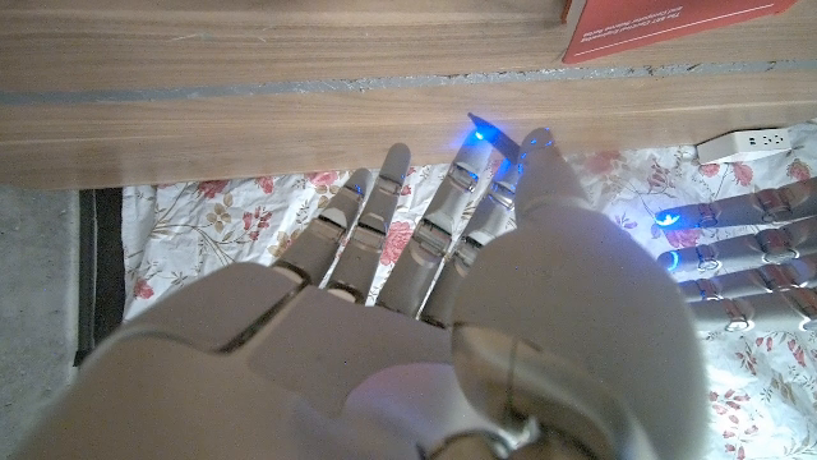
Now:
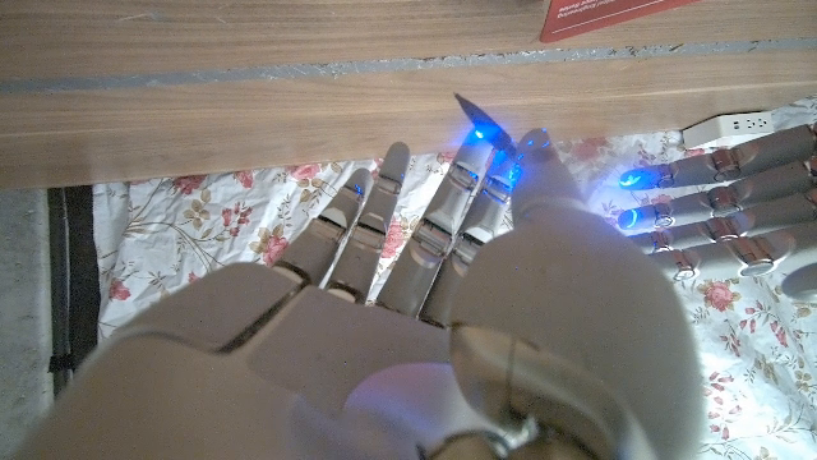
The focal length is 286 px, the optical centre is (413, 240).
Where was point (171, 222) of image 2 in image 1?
[194, 225]
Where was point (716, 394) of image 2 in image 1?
[732, 412]
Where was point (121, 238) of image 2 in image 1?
[147, 238]
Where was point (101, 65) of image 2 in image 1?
[149, 79]
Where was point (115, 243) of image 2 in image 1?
[141, 243]
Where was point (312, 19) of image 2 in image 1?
[346, 40]
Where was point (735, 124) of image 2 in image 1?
[751, 140]
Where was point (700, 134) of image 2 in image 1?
[714, 150]
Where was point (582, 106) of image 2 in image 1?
[598, 121]
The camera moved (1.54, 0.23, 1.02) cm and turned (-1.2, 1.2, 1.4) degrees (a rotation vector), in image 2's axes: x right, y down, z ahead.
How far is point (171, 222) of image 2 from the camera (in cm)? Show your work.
In image 1: (194, 225)
Lens distortion: small
Corrected for the turn = (194, 225) rotated by (1.2, -1.2, -1.4) degrees = (184, 224)
Shift in x = 184 − 171 = 13 px
Pixels from centre = 184 − 413 = -229 px
Depth = (focal length × move right − pixels from centre × move ahead) / shift = (286 × 1.54 − (-229) × 1.02) / 13 = (440.44 − (-233.58)) / 13 = 674.02 / 13 = 51.8 cm
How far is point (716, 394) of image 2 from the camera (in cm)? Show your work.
In image 1: (732, 412)
Lens distortion: small, but non-square pixels can throw off triangulation
Estimated depth ≈ 55.1 cm
